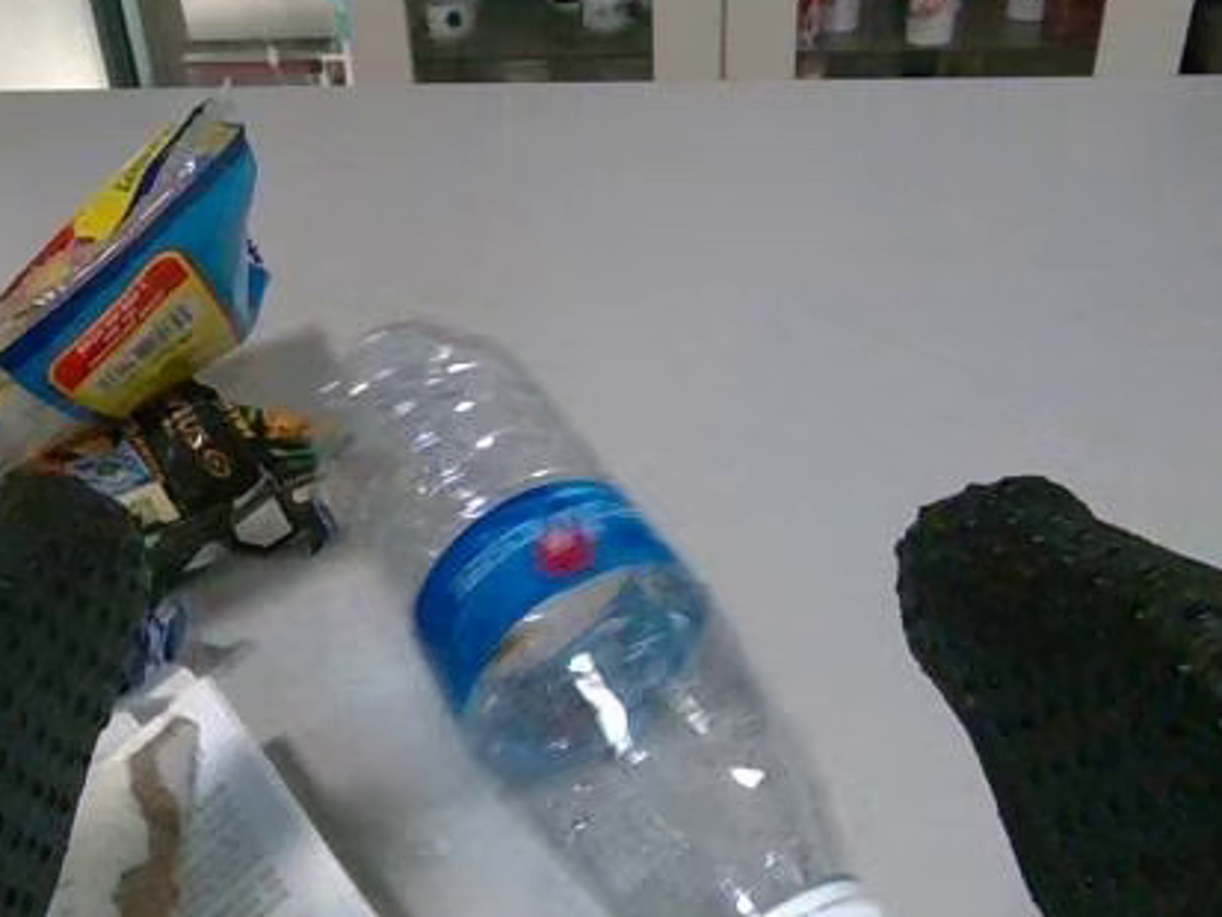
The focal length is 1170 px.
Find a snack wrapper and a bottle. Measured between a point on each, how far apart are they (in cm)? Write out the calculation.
Snack wrapper: pixel (146, 288), depth ≈ 25.4 cm
Bottle: pixel (593, 678), depth ≈ 19.8 cm
Gap in the image plane ≈ 11.5 cm
Depth gap = 25.4 - 19.8 = 5.6 cm
Distance = √(gap in the image plane² + depth gap²) = √(11.5² + 5.6²) = 12.8 cm
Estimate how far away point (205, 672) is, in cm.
26.2
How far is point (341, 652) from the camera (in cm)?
26.0
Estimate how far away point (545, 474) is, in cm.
23.0
